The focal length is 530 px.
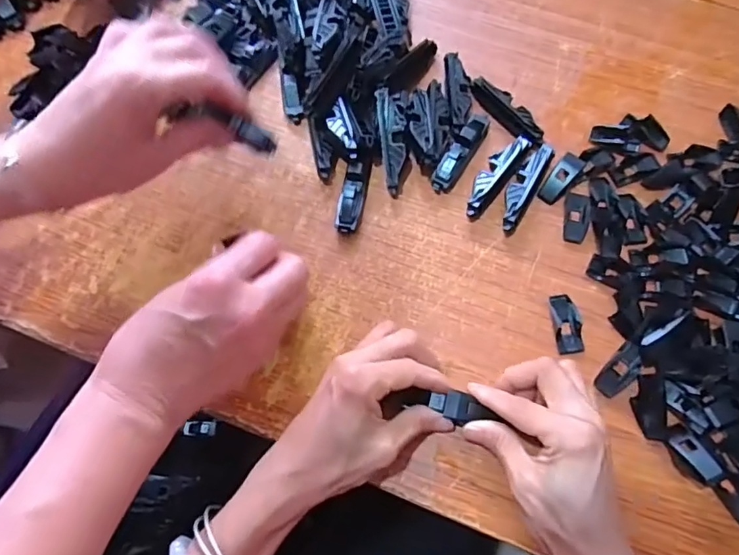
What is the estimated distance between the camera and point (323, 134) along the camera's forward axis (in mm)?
416

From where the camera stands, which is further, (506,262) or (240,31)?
(240,31)

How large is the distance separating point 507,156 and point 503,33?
0.143m

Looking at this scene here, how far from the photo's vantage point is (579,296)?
0.378m

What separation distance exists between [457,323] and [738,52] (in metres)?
0.357

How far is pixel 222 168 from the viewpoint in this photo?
1.424ft

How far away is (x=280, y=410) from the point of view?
36.8cm

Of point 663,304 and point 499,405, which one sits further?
point 663,304

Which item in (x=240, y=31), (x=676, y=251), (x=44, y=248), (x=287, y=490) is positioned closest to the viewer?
(x=287, y=490)

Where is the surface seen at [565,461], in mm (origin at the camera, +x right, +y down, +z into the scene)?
(107, 99, 283)

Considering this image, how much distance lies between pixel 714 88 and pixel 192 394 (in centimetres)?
47.1

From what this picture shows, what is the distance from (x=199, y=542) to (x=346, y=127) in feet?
0.959

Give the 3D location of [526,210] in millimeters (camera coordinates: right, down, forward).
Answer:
(124, -53, 403)

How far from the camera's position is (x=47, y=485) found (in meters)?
0.269

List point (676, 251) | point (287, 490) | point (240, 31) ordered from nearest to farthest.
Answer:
point (287, 490), point (676, 251), point (240, 31)

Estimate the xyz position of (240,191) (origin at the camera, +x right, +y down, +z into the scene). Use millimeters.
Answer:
(-102, -69, 426)

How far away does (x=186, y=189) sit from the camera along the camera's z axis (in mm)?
430

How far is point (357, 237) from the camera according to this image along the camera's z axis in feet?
1.338

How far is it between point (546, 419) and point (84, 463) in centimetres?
24.1

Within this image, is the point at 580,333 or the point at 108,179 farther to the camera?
the point at 580,333

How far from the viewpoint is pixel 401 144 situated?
1.328ft

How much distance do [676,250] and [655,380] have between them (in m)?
0.104

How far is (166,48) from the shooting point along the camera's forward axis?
337 millimetres
